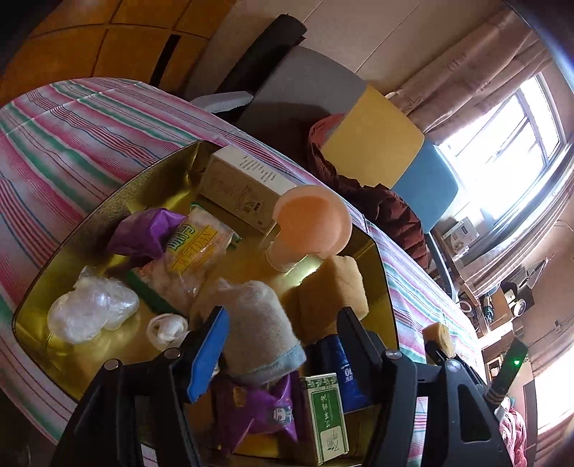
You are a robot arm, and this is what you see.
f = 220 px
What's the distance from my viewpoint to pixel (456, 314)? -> about 0.572 metres
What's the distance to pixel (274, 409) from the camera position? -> about 0.106 metres
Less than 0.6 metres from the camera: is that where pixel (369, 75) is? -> no
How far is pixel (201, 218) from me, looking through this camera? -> about 0.184 metres
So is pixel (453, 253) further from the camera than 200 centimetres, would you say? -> no
